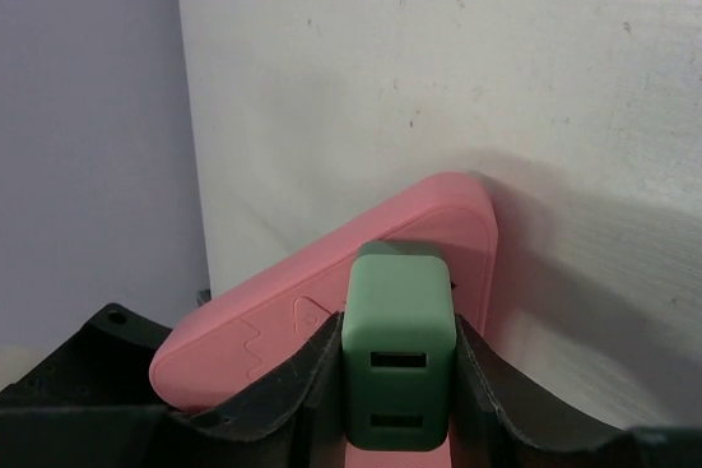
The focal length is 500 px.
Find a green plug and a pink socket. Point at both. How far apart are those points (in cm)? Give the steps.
Green plug: at (400, 321), depth: about 11.4 cm
Pink socket: at (238, 336), depth: about 17.0 cm
Offset in the image plane: about 5.6 cm
Depth offset = 17.0 - 11.4 = 5.6 cm
Total distance = sqrt(offset in the image plane^2 + depth offset^2) = sqrt(5.6^2 + 5.6^2) = 7.9 cm
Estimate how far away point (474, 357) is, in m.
0.108
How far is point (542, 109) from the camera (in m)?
0.147
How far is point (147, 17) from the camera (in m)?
0.479
